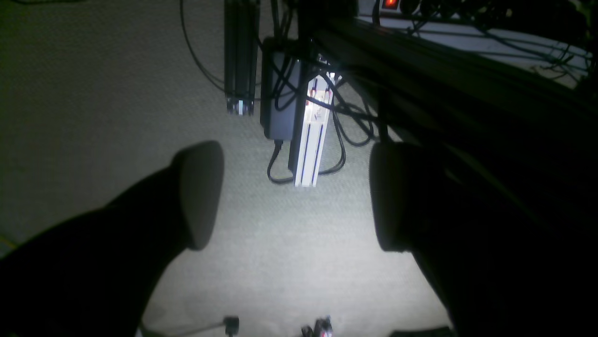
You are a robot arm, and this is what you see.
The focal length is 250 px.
Point to the carpeted floor, then give the depth in inches. Answer in JSON.
Answer: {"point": [116, 116], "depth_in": 25.3}
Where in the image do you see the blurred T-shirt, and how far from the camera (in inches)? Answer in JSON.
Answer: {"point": null, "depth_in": null}
